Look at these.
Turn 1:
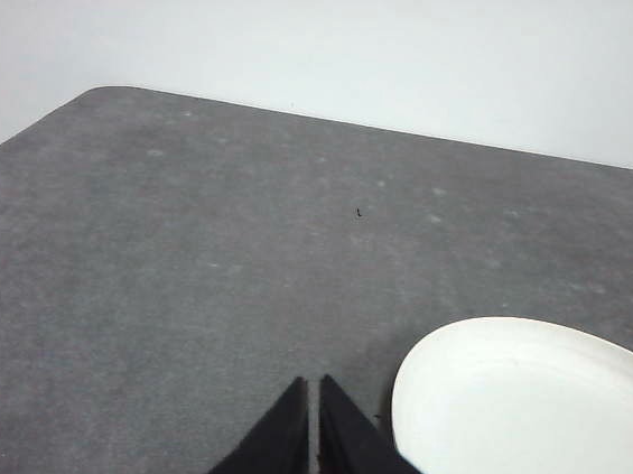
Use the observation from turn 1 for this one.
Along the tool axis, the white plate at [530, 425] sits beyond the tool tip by 13.5cm.
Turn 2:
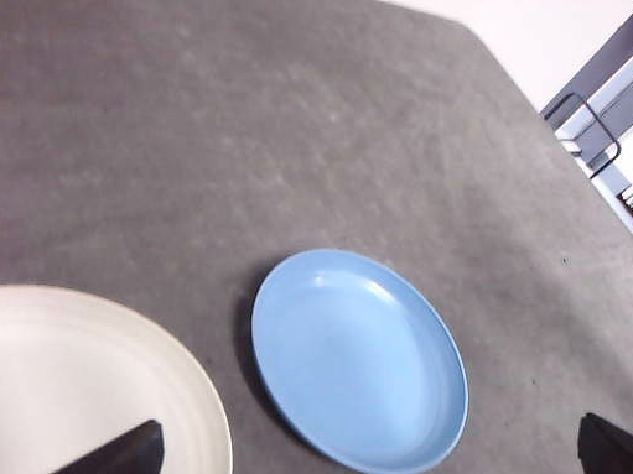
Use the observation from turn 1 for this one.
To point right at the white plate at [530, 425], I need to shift 12.1cm to the right and 11.3cm down.
